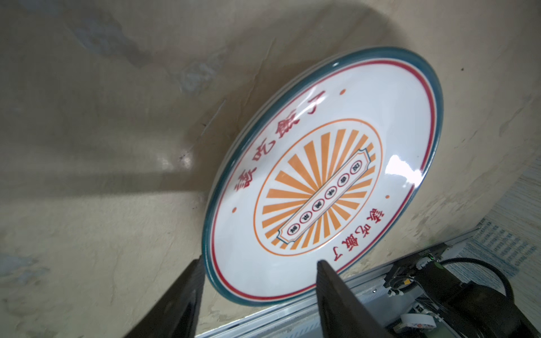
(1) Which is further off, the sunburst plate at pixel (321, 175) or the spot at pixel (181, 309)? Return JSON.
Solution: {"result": "sunburst plate at pixel (321, 175)"}
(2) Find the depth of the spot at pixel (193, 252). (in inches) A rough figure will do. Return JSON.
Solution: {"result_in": 6}
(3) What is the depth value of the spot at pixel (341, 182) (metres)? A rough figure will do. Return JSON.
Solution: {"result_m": 0.15}
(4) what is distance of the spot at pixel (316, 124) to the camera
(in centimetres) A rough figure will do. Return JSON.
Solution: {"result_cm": 11}
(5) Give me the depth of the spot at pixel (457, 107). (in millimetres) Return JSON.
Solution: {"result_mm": 204}
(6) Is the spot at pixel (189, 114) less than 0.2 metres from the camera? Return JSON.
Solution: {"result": true}
